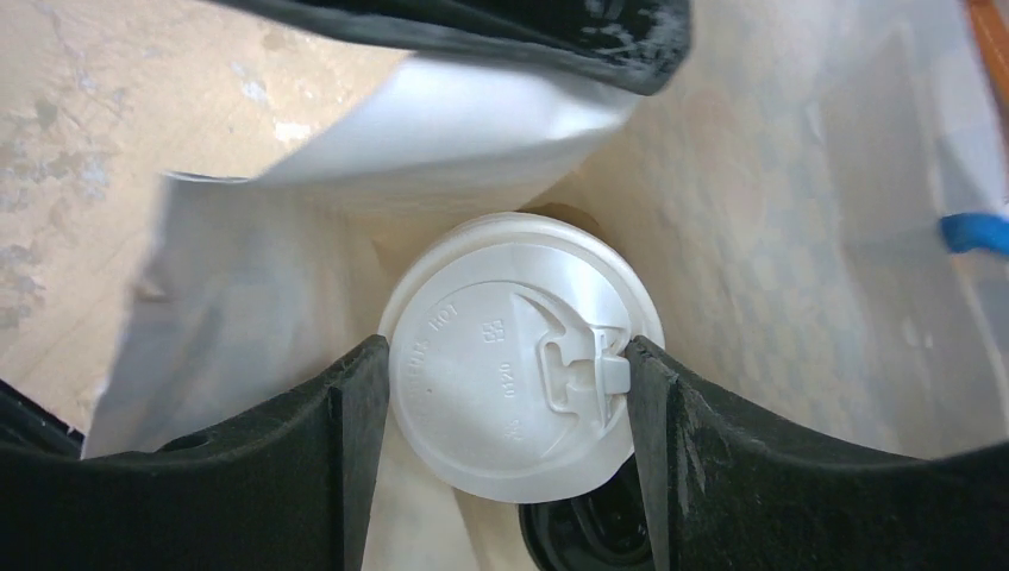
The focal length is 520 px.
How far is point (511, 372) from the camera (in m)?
0.15
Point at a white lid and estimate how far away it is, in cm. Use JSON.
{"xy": [520, 306], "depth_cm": 14.0}
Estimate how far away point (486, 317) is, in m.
0.14
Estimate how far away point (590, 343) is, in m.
0.14
